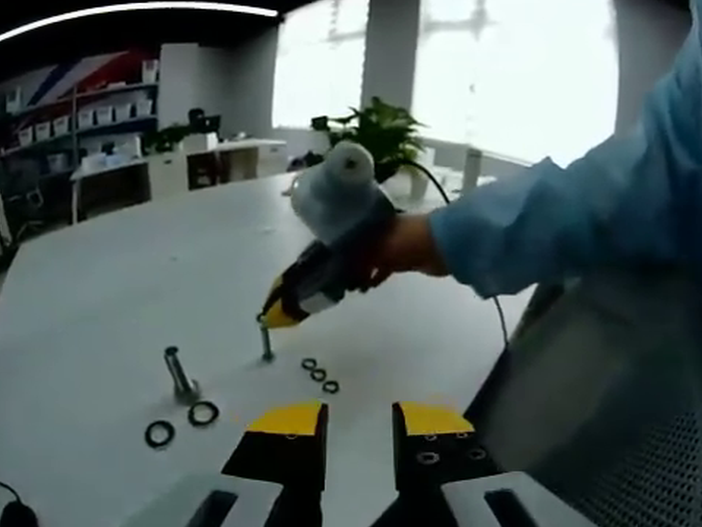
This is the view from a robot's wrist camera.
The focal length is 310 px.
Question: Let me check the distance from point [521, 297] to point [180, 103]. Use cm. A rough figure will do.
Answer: around 570 cm

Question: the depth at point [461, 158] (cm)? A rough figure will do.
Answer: around 244 cm

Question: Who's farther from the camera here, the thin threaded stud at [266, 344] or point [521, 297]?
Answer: point [521, 297]

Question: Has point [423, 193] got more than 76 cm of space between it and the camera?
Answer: yes

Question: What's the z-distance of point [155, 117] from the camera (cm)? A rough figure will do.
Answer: around 403 cm

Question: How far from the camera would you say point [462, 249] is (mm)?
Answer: around 232 mm

